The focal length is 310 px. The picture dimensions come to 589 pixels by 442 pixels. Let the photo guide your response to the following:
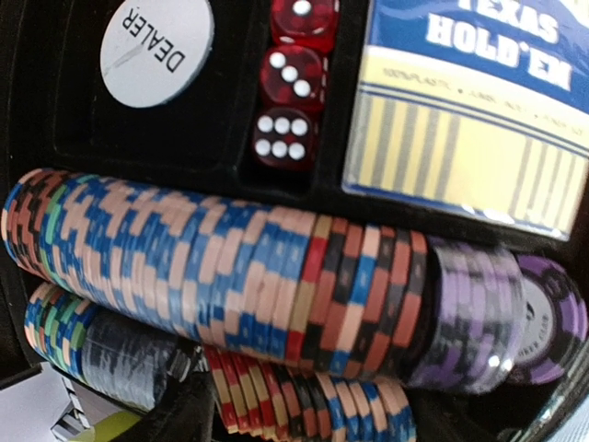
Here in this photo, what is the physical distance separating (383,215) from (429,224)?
1.2cm

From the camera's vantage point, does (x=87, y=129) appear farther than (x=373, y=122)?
Yes

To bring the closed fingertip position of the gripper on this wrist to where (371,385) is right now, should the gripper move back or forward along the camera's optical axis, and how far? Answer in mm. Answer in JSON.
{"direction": "back", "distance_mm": 23}

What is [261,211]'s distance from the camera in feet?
0.231

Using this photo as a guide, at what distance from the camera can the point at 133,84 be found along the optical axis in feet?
0.284

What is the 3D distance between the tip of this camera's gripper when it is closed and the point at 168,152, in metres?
0.091

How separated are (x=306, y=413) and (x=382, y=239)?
0.046 m

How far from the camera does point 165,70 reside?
3.30 inches

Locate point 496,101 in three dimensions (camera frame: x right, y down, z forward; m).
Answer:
(0.044, -0.029, 0.057)

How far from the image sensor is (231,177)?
7.5 cm

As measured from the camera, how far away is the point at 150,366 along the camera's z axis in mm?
79

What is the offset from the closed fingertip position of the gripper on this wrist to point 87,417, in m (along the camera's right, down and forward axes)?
(-0.169, 0.093, 0.076)

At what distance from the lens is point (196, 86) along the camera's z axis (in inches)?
3.44

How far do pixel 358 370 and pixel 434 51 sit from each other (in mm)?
72

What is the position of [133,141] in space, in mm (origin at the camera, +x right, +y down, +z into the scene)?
(-60, -31, 96)

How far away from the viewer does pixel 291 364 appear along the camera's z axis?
0.218 feet

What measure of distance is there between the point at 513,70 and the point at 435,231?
0.044m

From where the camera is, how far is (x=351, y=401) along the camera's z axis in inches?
2.70

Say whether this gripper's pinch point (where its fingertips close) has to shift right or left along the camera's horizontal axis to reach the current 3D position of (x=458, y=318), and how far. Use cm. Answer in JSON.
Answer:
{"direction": "right", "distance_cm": 3.1}

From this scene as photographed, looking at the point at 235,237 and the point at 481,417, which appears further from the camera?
the point at 481,417

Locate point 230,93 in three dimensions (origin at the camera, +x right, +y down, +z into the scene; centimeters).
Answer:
(-2.2, -4.2, 8.7)

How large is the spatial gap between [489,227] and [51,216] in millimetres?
116

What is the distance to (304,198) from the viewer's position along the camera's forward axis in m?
0.073

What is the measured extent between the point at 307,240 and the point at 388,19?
5.2cm

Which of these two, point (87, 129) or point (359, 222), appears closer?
point (359, 222)
